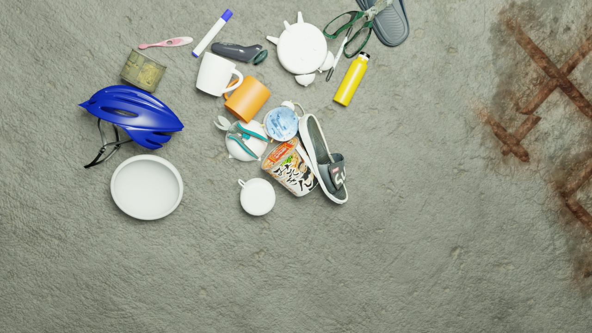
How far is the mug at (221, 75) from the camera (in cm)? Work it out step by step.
Edges: (200, 65), (242, 82)
Physical span: about 11.4 cm
Apparent span = sqrt((242 - 200)^2 + (82 - 65)^2) = 45 px
Focal length: about 420 px
Distance = focal length * physical span / apparent span = 420 * 11.4 / 45 = 106.4 cm
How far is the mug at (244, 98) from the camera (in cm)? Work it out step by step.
Edges: (260, 82), (234, 114)
Physical span: about 10.7 cm
Apparent span = sqrt((260 - 234)^2 + (114 - 82)^2) = 41 px
Distance = focal length * physical span / apparent span = 420 * 10.7 / 41 = 109.6 cm
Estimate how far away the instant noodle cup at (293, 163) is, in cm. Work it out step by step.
Edges: (276, 146), (303, 195)
Physical span: about 14.9 cm
Apparent span = sqrt((303 - 276)^2 + (195 - 146)^2) = 56 px
Distance = focal length * physical span / apparent span = 420 * 14.9 / 56 = 111.8 cm
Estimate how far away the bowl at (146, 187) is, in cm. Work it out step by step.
Edges: (109, 187), (183, 187)
Physical span: about 19.0 cm
Apparent span = 183 - 109 = 74 px
Distance = focal length * physical span / apparent span = 420 * 19.0 / 74 = 107.8 cm
